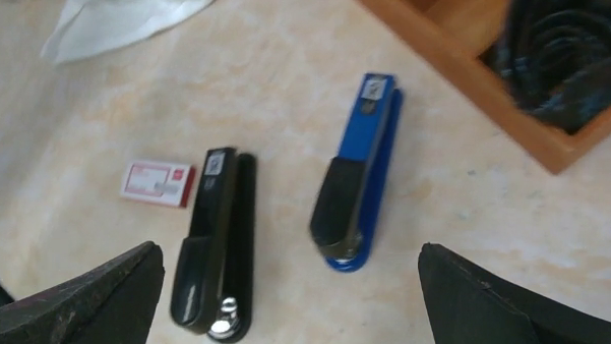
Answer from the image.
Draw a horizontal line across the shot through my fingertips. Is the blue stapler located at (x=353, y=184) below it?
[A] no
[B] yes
A
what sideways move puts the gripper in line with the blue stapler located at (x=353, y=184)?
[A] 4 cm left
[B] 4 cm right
B
